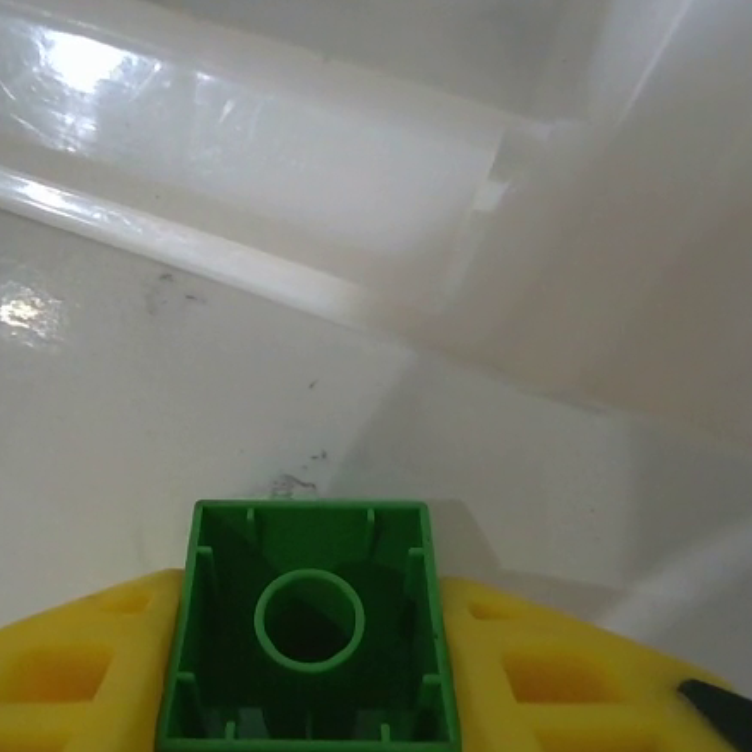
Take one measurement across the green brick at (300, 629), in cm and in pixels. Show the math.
Actual span ≈ 3.1 cm
Opposite edges: (177, 629), (442, 629)
Span in pixels = 442 - 177 = 265 px
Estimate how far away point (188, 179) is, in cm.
10.7
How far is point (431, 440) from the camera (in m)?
0.102
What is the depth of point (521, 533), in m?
0.100
